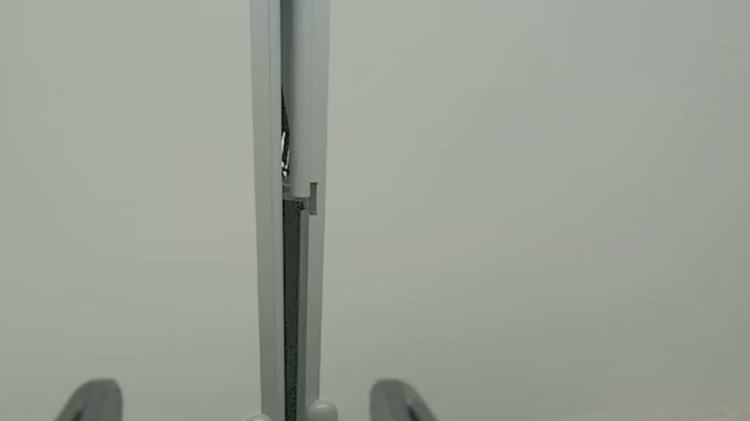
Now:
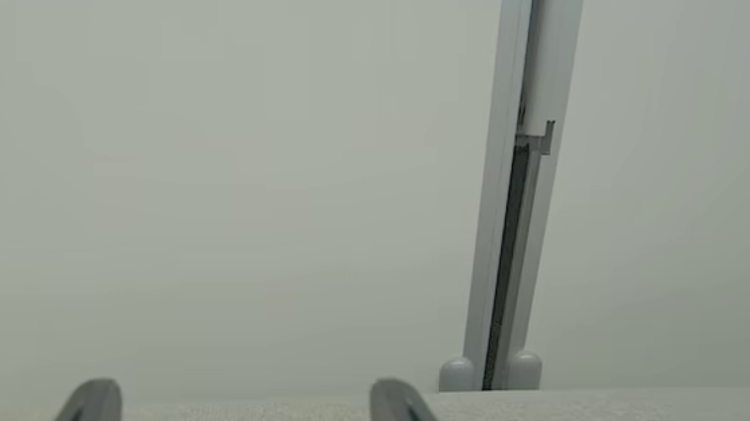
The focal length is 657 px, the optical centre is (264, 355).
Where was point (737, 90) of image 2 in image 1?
[476, 145]
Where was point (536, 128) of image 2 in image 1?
[301, 190]
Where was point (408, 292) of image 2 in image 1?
[198, 357]
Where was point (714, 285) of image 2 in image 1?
[481, 321]
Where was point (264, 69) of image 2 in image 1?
[14, 142]
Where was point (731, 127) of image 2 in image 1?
[476, 178]
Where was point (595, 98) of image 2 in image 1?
[352, 158]
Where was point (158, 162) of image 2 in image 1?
out of view
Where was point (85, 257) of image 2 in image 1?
out of view
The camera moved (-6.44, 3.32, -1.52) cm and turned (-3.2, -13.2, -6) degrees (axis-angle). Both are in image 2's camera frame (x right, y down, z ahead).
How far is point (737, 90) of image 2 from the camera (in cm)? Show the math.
Match in image 1: (476, 145)
Lens distortion: too large to triangulate
Depth ≈ 65.6 cm
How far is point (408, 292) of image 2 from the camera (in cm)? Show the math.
Match in image 1: (198, 357)
Lens distortion: small
Without the rotation = (198, 357) rotated by (3.2, 13.2, 6) degrees = (352, 321)
Shift in x = 352 - 408 = -56 px
Pixels from centre = 352 - 264 = 88 px
Depth = (focal length * move right - pixels from centre * move ahead) / shift = (657 * (-6.44) - 88 * (-1.52)) / (-56) = (-4231.08 - (-133.76)) / (-56) = -4097.32 / (-56) = 73.2 cm
